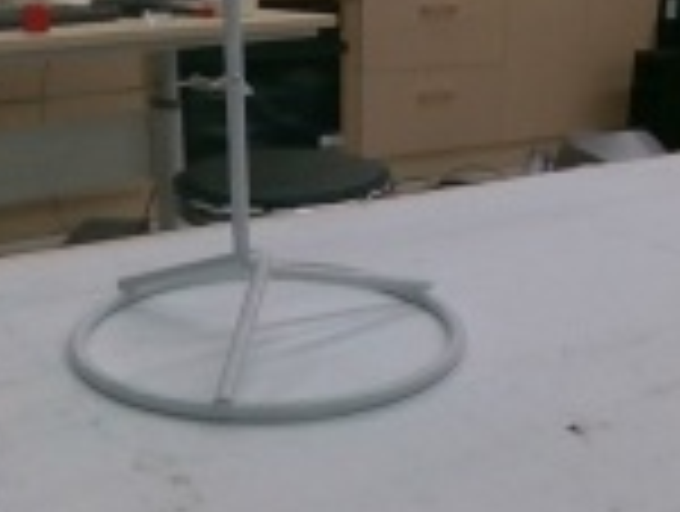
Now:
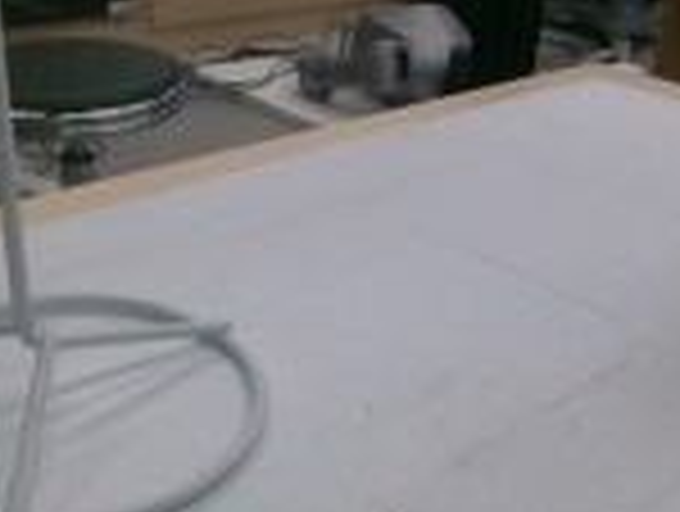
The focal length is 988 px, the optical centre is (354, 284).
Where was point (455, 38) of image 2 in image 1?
hidden
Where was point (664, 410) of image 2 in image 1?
out of view
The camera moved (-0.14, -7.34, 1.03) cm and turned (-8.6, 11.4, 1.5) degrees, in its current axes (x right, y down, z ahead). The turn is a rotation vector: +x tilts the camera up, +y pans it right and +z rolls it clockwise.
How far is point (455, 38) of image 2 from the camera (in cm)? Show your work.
Same point in image 1: hidden, so can't triangulate
Estimated depth ≈ 241.8 cm
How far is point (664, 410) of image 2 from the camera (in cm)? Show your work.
Same point in image 1: out of view, so can't triangulate
Estimated depth ≈ 35.3 cm
